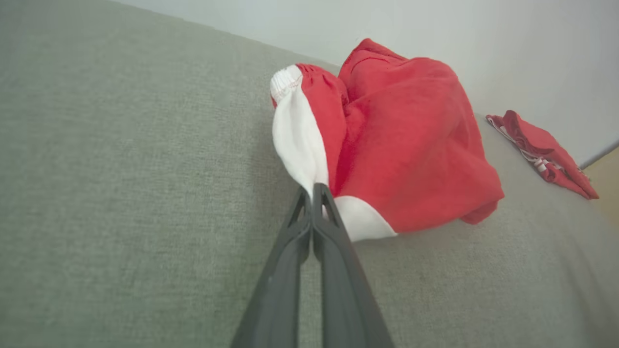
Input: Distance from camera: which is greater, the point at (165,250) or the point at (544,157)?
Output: point at (544,157)
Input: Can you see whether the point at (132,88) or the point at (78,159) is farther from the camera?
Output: point at (132,88)
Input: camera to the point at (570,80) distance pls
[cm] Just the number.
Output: 67.0
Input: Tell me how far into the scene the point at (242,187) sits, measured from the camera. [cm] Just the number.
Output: 16.0
